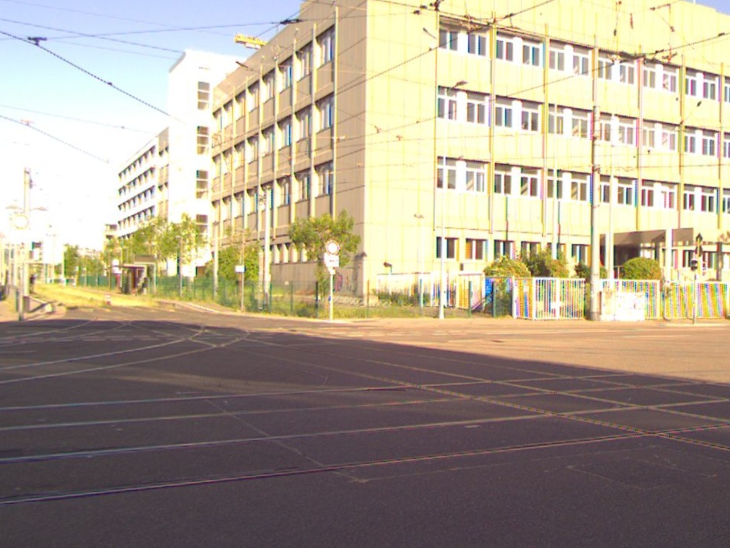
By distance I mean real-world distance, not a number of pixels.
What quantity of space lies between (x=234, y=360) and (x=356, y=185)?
35.8 meters

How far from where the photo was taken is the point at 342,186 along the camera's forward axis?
54.2 metres

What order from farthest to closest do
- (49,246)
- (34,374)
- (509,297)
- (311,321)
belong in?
(49,246), (509,297), (311,321), (34,374)

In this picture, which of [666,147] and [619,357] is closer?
[619,357]

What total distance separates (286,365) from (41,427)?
7120mm

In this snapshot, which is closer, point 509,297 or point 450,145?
point 509,297

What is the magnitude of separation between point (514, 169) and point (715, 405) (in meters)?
48.3

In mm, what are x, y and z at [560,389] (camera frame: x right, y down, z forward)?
(3036, 1708, 11990)

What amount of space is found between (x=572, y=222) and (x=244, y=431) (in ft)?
176

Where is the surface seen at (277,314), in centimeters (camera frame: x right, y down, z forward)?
(-461, 208, 4305)

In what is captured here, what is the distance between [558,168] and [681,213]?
1336cm

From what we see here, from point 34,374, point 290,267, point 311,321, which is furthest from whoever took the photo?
point 290,267

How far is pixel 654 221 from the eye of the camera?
206 ft

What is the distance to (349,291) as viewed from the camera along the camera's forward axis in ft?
174

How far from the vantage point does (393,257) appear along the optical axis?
52.6m

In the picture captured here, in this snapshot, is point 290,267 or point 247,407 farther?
point 290,267

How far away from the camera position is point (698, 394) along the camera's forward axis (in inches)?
444

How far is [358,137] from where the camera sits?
2043 inches

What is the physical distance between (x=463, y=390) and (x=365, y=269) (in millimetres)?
39845

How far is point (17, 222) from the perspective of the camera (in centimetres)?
3203

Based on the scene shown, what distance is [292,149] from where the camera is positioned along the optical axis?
63.3 m

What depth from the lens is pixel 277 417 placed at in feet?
31.6

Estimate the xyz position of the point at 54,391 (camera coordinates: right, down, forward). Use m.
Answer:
(-4.56, 1.67, 12.12)
